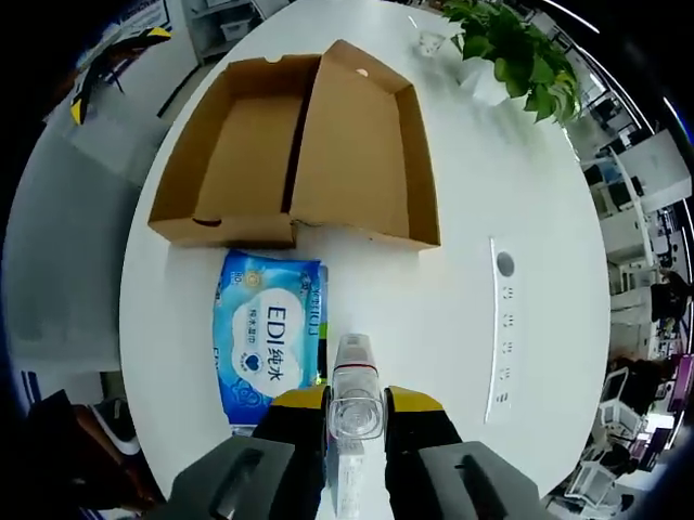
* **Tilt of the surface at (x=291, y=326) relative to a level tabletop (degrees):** 2°
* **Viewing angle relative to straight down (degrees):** 14°
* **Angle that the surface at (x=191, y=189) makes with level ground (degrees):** 88°
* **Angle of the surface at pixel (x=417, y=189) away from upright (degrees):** 30°
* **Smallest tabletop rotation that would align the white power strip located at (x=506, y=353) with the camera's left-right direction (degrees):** 89°
